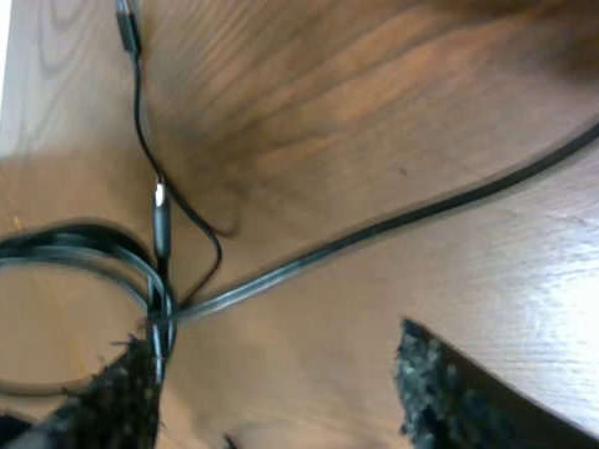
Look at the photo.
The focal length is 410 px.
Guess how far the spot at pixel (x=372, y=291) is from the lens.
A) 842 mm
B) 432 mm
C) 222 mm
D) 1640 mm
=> C
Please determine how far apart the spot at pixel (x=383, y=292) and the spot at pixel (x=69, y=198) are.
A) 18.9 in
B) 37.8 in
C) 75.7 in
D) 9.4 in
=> A
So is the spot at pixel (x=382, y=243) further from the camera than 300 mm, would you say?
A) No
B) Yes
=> A
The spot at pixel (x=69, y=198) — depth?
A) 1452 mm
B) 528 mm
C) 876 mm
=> B
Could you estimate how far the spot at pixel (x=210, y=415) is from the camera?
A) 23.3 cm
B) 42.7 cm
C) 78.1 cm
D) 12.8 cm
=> B
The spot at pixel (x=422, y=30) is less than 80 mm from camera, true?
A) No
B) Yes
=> A
